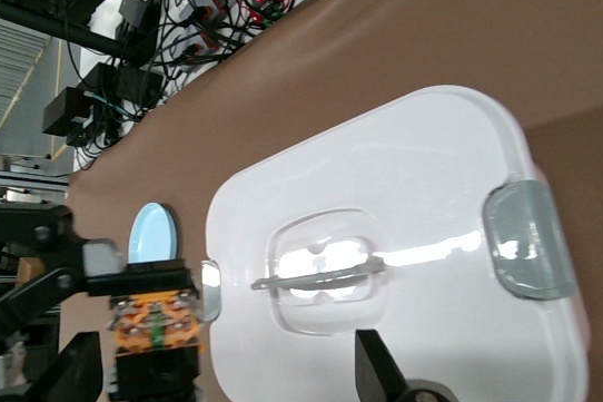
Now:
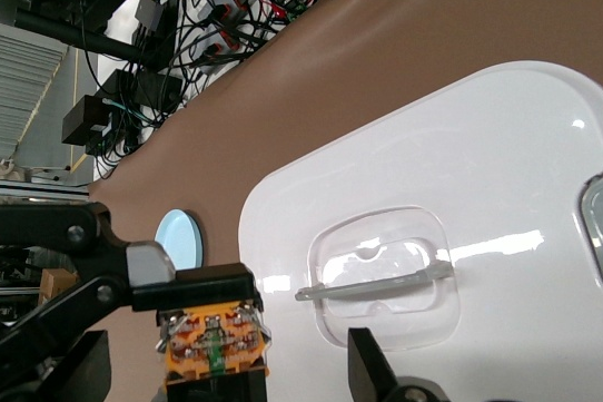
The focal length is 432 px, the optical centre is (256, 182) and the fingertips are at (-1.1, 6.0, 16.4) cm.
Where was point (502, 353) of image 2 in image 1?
[420, 338]
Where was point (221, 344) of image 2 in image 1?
[161, 324]
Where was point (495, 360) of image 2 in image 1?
[414, 344]
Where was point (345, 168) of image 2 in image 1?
[301, 171]
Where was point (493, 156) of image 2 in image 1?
[421, 167]
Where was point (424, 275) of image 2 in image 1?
[360, 269]
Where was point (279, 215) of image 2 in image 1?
[242, 212]
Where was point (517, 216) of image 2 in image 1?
[437, 220]
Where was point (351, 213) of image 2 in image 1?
[304, 212]
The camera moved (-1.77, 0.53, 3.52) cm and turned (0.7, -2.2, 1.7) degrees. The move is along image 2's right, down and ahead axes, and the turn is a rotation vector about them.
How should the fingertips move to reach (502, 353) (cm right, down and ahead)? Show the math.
Same point in image 1: (420, 338)
Lens distortion: small
With the camera's turn undone = (420, 338) rotated by (-0.7, 2.2, -1.7) degrees = (445, 341)
Disparity in x = 445 - 502 = -57 px
Pixels from centre = 445 - 256 = 189 px
Depth = (focal length · move right - pixels from centre · move ahead) / disparity = (432 · (-1.77) - 189 · 3.52) / (-57) = (-764.64 - 665.28) / (-57) = -1429.92 / (-57) = 25.1 cm
Right of the camera ≈ 14.5 cm
Down from the camera ≈ 10.1 cm
From the fingertips = (right, down, depth) - fingertips = (14.5, 10.1, 25.1) - (-1.1, 6.0, 16.4) = (15.6, 4.1, 8.7) cm
Between the fingers? no
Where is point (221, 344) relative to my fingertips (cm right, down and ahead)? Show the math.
Same point in image 1: (161, 324)
Lens distortion: small
With the camera's turn undone = (161, 324) rotated by (-0.7, 2.2, -1.7) degrees = (182, 331)
Disparity in x = 182 - 221 = -39 px
Pixels from centre = 182 - 256 = -74 px
Depth = (focal length · move right - pixels from centre · move ahead) / disparity = (432 · (-1.77) - (-74) · 3.52) / (-39) = (-764.64 - (-260.48)) / (-39) = -504.16 / (-39) = 12.9 cm
Right of the camera = (x - centre x) · depth / focal length = (221 - 256) · 12.9 / 432 = -1.0 cm
Down from the camera = (y - centre y) · depth / focal length = (344 - 182) · 12.9 / 432 = 4.8 cm
From the fingertips = (right, down, depth) - fingertips = (-1.0, 4.8, 12.9) - (-1.1, 6.0, 16.4) = (0.1, -1.2, -3.5) cm
Between the fingers? maybe
